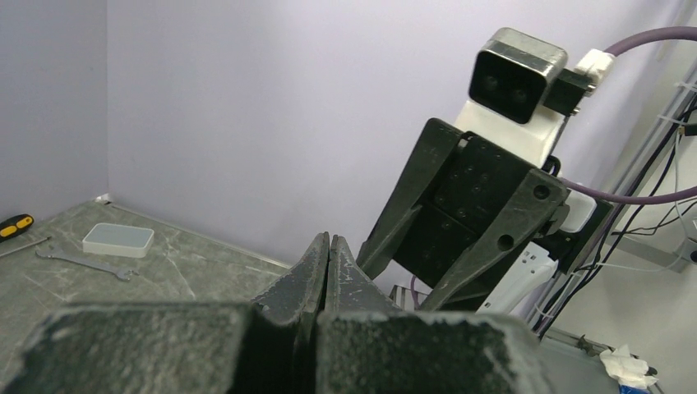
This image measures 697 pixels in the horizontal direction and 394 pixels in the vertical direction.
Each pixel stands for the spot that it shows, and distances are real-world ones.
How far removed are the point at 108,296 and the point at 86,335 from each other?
657 millimetres

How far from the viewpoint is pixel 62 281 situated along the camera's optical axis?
0.567 metres

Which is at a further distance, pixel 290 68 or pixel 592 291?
pixel 592 291

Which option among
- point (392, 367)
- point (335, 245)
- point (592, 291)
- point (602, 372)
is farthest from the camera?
point (592, 291)

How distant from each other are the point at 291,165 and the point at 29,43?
466mm

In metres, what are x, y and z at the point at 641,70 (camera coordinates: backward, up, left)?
(-0.574, 0.211, -0.481)

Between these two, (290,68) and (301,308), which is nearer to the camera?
(301,308)

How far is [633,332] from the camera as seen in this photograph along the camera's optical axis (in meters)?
0.930

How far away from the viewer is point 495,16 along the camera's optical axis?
0.576 metres

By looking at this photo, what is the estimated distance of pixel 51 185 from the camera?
26.74 inches

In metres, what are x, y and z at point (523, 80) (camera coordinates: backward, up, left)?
(-0.186, 0.063, -0.093)

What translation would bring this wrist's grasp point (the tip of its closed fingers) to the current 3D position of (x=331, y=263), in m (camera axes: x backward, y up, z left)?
(0.042, -0.002, -0.001)

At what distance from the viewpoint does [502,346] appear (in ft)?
0.104

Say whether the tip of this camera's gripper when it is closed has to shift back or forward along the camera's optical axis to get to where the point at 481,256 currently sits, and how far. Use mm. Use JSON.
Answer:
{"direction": "forward", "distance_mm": 32}

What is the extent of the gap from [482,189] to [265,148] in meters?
0.582

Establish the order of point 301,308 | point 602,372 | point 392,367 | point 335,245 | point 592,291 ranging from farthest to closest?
point 592,291
point 602,372
point 335,245
point 301,308
point 392,367

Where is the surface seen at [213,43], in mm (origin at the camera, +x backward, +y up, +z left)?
(-668, 295, 254)

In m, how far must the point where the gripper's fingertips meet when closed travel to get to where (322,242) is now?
0.020

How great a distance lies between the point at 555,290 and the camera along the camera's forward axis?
0.707 meters

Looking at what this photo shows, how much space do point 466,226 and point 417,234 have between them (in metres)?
0.032

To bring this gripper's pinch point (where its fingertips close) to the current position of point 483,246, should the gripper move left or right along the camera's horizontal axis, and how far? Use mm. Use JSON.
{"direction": "right", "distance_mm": 77}

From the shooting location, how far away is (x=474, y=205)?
214 mm

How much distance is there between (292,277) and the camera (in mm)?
97

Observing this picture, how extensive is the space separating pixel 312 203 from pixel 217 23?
389 millimetres

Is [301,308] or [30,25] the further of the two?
[30,25]

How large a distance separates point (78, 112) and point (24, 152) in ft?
0.404

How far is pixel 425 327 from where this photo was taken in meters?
0.033
